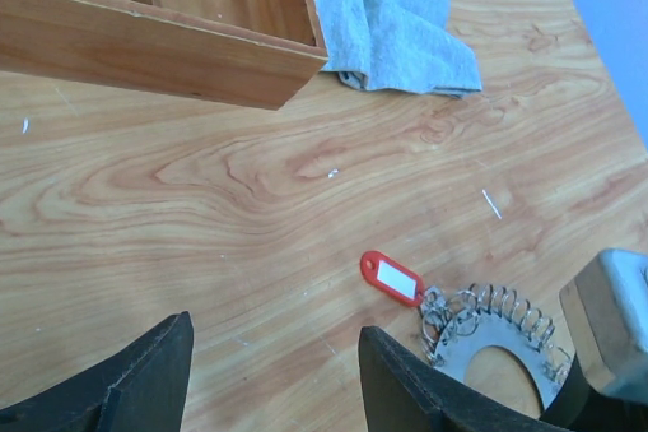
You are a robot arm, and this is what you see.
1. How far should you strafe to line up with the red tag? In centimetres, please. Answer in JSON. Positive means right.
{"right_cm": 6.1}
2. For the wooden tray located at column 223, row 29, what's the left/right correction for the gripper? In centimetres, please. Answer in JSON. Use signs: + is right.
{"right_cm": -2.5}
3. how far from the grey cloth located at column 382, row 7 are the gripper tips right now
In centimetres, please. Answer in JSON.
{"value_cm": 27.2}
4. How far does the TCP still need to travel forward to reach the level of the red tag? In centimetres, please. Answer in JSON.
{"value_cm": 10.7}
5. Looking down the gripper's axis, how far ahead of the tips is the wooden tray? In centimetres, please. Answer in JSON.
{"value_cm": 13.5}
